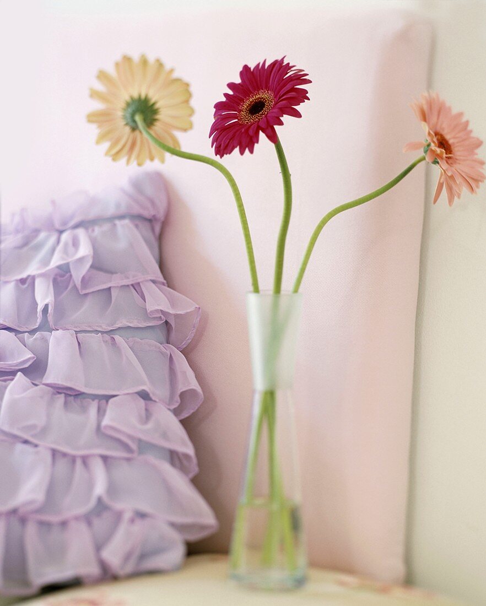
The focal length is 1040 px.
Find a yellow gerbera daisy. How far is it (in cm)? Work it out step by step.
Location: (143, 101)
Edge pixels: (120, 158), (157, 59)
Apparent size = √((157 - 120)² + (158 - 59)²) = 106 px
True size ≈ 9.4 cm
Depth = focal length · true size / apparent size = 1040 · 9.4 / 106 = 92.2 cm
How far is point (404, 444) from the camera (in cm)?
93.5
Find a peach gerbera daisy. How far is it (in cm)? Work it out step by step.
Location: (448, 147)
Edge pixels: (425, 92), (470, 192)
Apparent size = √((470 - 425)² + (192 - 92)²) = 110 px
True size ≈ 9.2 cm
Depth = focal length · true size / apparent size = 1040 · 9.2 / 110 = 87.0 cm
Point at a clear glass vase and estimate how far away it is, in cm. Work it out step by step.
Location: (271, 454)
Edge pixels: (266, 588), (274, 295)
Apparent size = √((274 - 266)² + (588 - 295)²) = 293 px
True size ≈ 23.0 cm
Depth = focal length · true size / apparent size = 1040 · 23.0 / 293 = 81.6 cm
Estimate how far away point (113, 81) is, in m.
0.925
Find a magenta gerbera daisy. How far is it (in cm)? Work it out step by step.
Location: (257, 105)
Edge pixels: (214, 146), (298, 69)
Apparent size = √((298 - 214)² + (146 - 69)²) = 114 px
True size ≈ 9.5 cm
Depth = focal length · true size / apparent size = 1040 · 9.5 / 114 = 86.7 cm
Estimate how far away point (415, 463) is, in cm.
94.9
